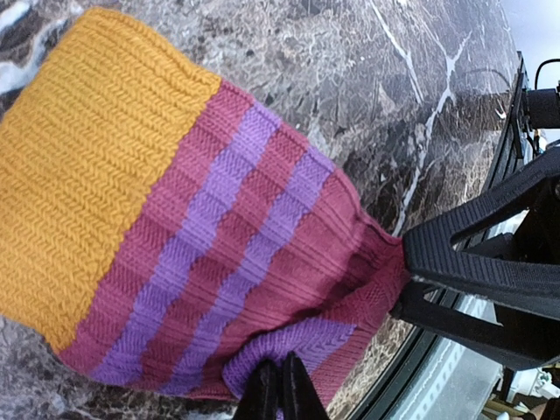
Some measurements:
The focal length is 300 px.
(1) If I'm looking through this camera, how far away is the point at (500, 65) (centimeters)? Use a full sentence.
Solution: The range from the camera to the point at (500, 65) is 27.6 cm.
(2) what depth is the point at (429, 346) at
Use centimeters. Use a full sentence.
Solution: The distance between the lens and the point at (429, 346) is 18.4 cm.
(3) What's the distance to the point at (278, 24) from the camera position (centimeters)? Use a full sentence.
Solution: Relative to the camera, the point at (278, 24) sits at a depth of 9.4 cm.
